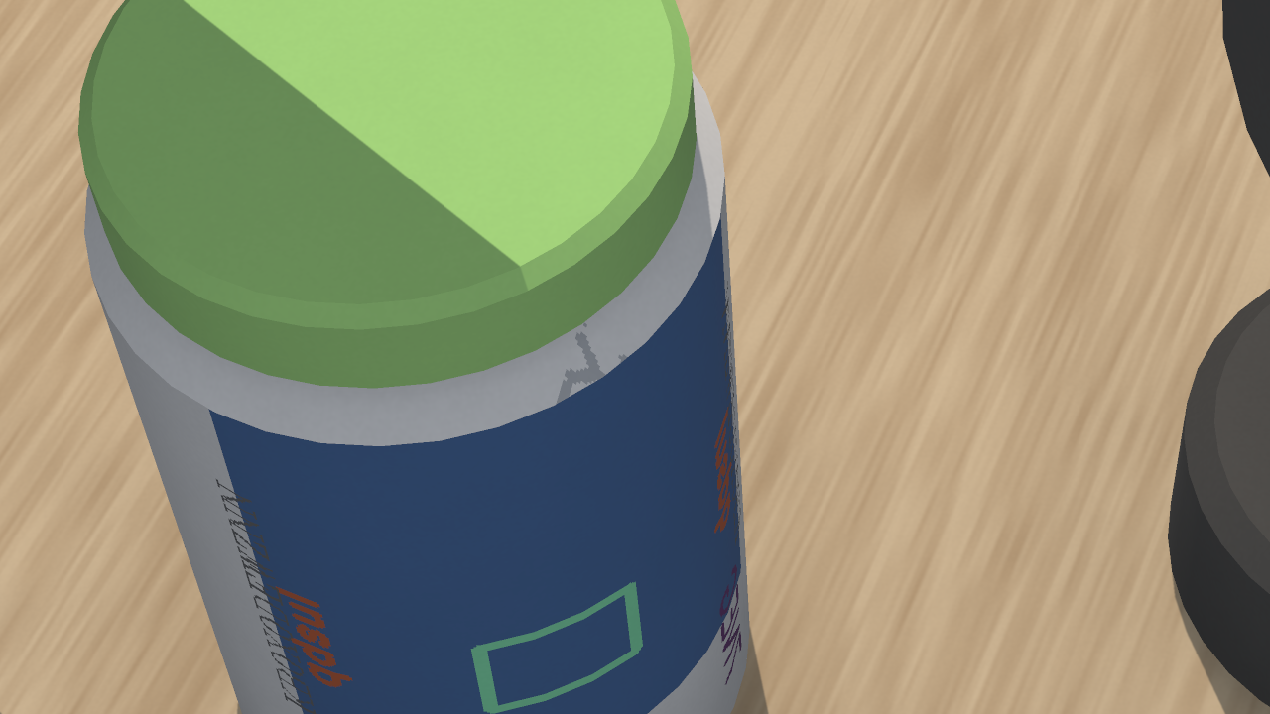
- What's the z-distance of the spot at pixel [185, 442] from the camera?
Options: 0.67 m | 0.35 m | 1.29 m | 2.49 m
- 0.35 m
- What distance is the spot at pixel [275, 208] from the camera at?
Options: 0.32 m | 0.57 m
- 0.32 m
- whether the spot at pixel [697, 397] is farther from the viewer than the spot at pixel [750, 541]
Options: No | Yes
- No
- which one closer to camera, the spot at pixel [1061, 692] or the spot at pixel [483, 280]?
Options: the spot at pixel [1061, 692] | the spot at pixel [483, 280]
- the spot at pixel [483, 280]
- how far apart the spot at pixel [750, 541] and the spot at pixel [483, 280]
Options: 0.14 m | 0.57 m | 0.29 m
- 0.14 m
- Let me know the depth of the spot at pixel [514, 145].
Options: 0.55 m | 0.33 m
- 0.33 m
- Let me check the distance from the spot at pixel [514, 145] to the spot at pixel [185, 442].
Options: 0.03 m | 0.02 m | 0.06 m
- 0.06 m
